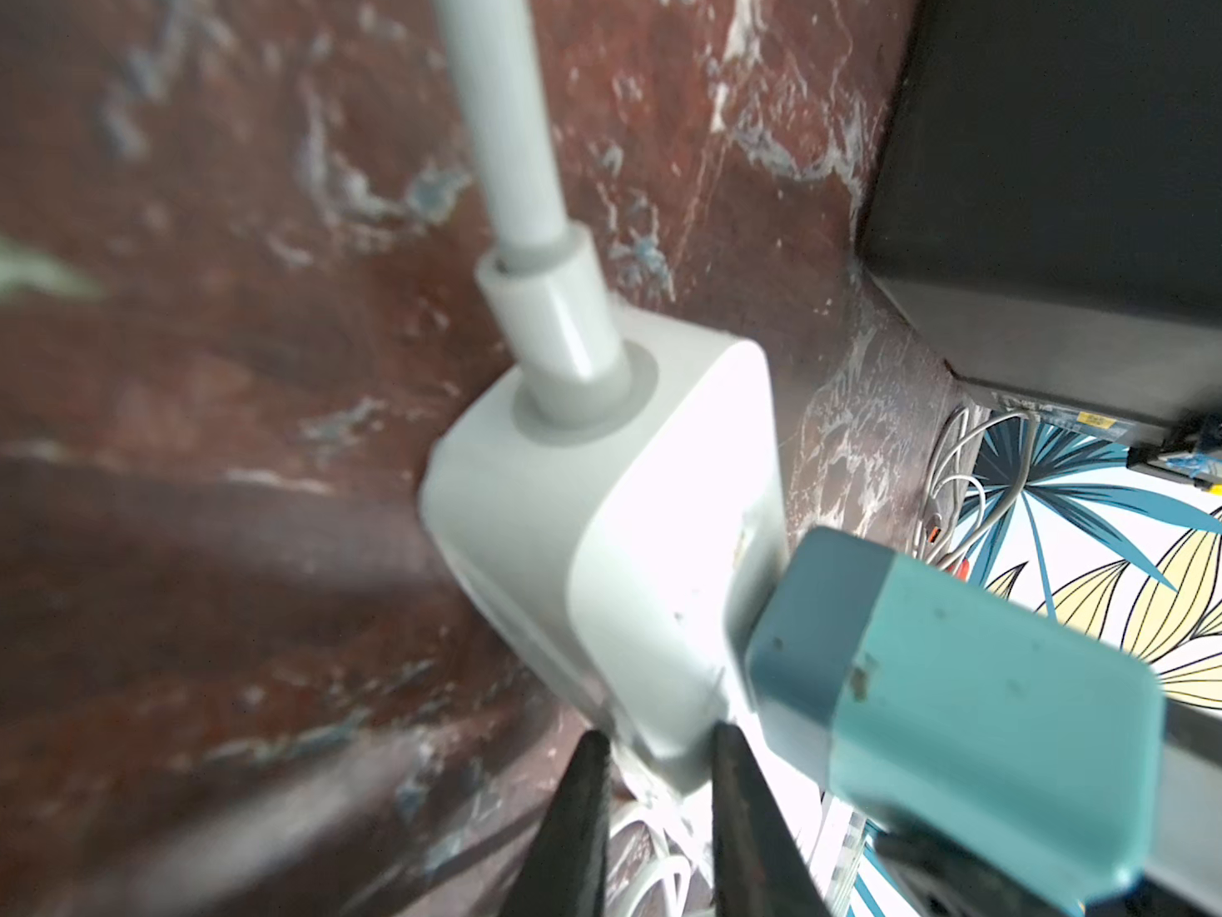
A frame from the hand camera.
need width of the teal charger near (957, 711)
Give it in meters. Somewhere near 0.030 m.
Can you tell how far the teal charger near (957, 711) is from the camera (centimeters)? Roughly 6.9 cm from the viewpoint.
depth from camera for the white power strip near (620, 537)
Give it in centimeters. That's 5.8 cm.
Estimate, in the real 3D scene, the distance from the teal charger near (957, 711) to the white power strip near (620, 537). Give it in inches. Just about 1.9 in.
